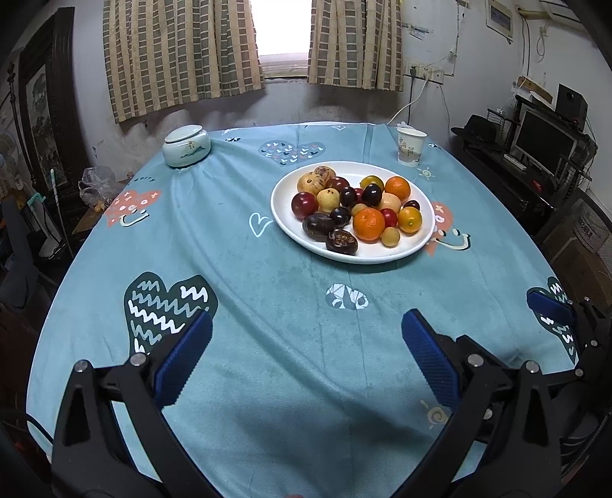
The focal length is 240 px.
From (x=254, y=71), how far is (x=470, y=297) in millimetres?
1155

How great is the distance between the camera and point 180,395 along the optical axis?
6.86 inches

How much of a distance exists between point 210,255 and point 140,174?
1.405ft

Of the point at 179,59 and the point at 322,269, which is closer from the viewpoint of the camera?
the point at 322,269

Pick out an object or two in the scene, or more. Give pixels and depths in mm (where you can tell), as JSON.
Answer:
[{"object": "paper cup", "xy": [410, 146], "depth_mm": 469}, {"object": "white plate", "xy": [411, 248], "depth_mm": 271}, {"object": "lidded ceramic jar", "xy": [186, 146], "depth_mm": 495}, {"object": "monitor", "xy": [543, 140]}]

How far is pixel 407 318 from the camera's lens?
0.105 metres

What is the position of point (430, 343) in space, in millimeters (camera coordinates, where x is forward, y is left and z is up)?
(80, -51, -41)

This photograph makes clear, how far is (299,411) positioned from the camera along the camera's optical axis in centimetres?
17.3

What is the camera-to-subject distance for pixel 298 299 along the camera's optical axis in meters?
0.264

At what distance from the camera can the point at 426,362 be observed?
8.2 cm

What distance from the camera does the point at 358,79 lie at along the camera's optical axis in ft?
2.729

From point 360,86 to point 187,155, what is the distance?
79.3 cm

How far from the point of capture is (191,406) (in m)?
0.168

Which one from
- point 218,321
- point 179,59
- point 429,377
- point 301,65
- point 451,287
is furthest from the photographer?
point 301,65

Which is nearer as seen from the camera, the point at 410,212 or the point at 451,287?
the point at 451,287

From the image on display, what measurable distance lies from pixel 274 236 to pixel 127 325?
0.795ft

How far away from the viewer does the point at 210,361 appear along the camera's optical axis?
0.674 ft

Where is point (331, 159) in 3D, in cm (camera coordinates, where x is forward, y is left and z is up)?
(51.8, -5.9, 19.1)
